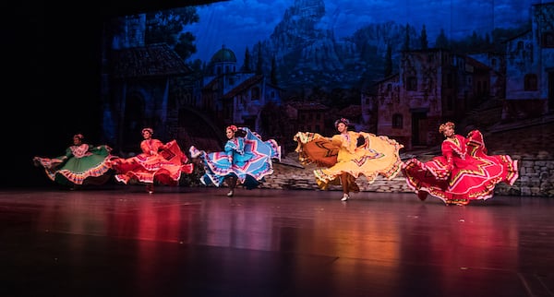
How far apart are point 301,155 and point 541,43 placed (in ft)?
13.0

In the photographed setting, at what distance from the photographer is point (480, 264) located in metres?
1.82

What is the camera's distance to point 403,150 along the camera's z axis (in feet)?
25.7

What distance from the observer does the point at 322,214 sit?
392 cm

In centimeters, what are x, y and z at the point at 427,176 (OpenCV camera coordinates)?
(163, 31, 538)

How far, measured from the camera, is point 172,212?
3.94 metres

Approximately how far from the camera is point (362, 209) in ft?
14.7

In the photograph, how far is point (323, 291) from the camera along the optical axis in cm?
140

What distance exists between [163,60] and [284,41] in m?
2.59

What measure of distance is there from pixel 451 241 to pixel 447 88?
5691 millimetres

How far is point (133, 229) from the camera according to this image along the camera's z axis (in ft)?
9.14

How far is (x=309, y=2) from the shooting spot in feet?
28.2

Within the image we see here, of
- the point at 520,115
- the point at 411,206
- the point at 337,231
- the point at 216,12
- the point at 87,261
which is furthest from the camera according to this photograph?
the point at 216,12

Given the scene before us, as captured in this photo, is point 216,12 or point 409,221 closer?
point 409,221

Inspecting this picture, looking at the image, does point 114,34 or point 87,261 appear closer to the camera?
point 87,261

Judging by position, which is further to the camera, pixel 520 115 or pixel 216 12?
pixel 216 12

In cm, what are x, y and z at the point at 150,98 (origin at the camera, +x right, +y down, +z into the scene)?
(-250, -100, 984)

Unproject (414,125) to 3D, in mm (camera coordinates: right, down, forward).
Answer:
(2164, -357, 7824)

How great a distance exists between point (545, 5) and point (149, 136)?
6045 mm

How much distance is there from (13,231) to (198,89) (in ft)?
22.9

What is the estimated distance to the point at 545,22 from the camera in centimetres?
713

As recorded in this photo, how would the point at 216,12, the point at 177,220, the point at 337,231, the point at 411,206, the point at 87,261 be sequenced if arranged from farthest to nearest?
the point at 216,12, the point at 411,206, the point at 177,220, the point at 337,231, the point at 87,261

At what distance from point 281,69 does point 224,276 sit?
24.2 ft
